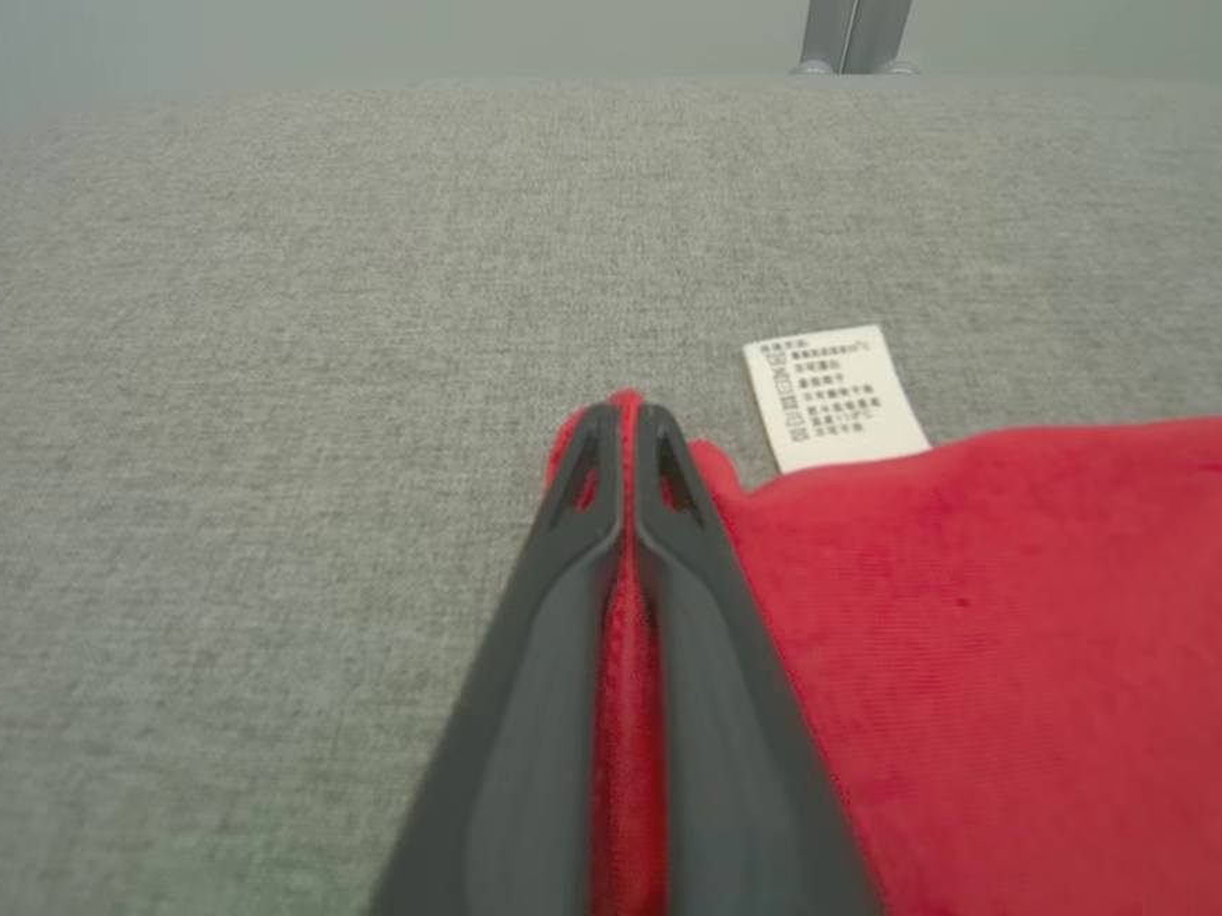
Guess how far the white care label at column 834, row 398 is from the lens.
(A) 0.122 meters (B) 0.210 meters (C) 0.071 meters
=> (A)
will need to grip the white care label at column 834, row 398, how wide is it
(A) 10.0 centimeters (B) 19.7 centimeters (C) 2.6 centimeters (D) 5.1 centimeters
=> (C)
